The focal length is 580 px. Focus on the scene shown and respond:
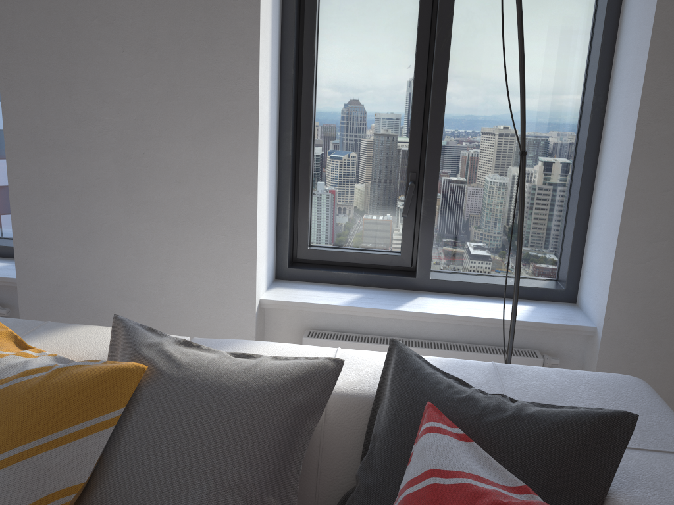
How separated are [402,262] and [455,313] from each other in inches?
16.2

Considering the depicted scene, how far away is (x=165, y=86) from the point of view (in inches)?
83.7

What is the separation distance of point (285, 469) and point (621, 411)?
66 centimetres

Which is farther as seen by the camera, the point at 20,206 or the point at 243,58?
the point at 20,206

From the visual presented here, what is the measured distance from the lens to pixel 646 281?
2.08 metres

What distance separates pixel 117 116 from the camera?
7.12 feet

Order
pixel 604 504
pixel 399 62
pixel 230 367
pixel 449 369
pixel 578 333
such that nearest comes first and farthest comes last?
1. pixel 604 504
2. pixel 230 367
3. pixel 449 369
4. pixel 578 333
5. pixel 399 62

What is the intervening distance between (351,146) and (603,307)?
1.21 metres

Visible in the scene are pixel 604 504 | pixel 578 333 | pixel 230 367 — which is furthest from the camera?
pixel 578 333

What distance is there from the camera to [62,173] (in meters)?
2.25

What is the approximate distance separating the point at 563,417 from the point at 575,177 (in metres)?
1.61

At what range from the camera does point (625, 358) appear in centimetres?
216

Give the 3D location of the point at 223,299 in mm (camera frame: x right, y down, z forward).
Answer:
(-446, 185, 2292)

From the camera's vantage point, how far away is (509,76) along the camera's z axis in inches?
95.0

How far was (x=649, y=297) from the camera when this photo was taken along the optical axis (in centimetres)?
209

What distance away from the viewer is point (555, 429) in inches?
41.0

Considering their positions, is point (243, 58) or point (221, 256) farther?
point (221, 256)

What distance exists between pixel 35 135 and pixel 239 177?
808mm

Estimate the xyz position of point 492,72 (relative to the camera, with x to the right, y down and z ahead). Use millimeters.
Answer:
(642, -748, 2418)

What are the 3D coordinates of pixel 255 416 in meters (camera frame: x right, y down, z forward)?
(-0.17, 0.33, 1.18)

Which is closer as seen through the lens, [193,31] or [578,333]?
[193,31]

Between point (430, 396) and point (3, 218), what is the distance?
2498mm

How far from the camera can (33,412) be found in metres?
1.15
